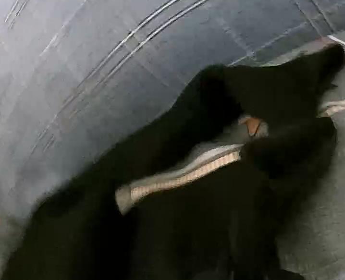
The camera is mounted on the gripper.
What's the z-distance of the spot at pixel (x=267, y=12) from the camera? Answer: 25.0cm
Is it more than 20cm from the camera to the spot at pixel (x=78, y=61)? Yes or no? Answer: yes
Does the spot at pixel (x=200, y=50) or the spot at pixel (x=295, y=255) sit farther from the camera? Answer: the spot at pixel (x=200, y=50)
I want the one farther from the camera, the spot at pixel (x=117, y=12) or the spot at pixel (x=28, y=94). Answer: the spot at pixel (x=28, y=94)
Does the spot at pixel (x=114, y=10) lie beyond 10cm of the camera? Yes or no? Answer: yes
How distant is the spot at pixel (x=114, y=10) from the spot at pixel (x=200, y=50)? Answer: 10.3cm
